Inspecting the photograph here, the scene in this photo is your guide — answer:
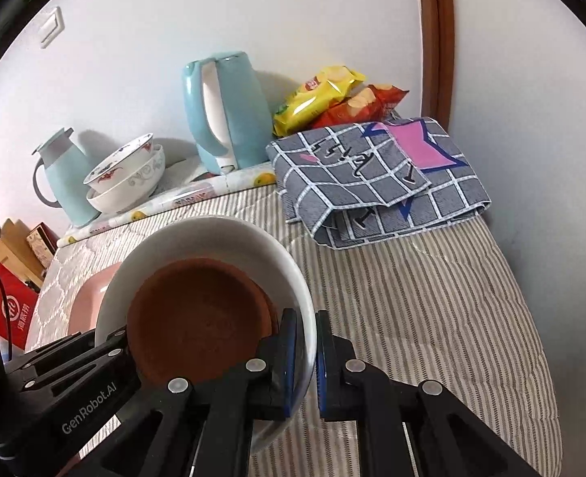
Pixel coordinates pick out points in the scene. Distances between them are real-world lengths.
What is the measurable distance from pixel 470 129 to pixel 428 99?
12.6 cm

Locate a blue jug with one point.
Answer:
(61,175)

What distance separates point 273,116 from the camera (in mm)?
412

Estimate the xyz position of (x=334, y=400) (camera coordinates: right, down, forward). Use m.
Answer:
(0.012, 0.048, 0.063)

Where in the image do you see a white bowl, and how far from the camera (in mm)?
(203,236), 134 mm

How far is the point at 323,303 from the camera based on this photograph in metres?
0.24

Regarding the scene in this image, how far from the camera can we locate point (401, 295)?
9.08 inches

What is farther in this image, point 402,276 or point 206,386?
point 402,276

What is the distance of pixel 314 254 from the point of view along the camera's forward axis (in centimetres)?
28.5

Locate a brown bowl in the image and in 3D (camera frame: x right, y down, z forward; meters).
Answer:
[199, 317], at (-0.049, 0.040, 0.118)

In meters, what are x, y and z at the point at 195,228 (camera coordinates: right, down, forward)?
(-0.055, -0.006, 0.132)

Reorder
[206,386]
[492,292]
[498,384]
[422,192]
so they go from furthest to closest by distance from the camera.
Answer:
[422,192]
[492,292]
[498,384]
[206,386]

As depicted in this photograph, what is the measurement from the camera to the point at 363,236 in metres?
0.28

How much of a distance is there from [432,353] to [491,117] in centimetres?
41.3

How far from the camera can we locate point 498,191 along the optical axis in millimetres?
341

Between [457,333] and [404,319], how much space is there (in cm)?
5.9

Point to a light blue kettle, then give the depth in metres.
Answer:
(223, 110), 0.332 metres

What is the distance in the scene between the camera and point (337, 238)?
11.17 inches

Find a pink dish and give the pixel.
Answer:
(92,305)

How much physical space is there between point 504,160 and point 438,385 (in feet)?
1.46

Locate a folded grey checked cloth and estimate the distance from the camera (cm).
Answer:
(381, 179), 29.6 cm

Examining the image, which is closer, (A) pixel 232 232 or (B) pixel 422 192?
(A) pixel 232 232

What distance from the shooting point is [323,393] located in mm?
67
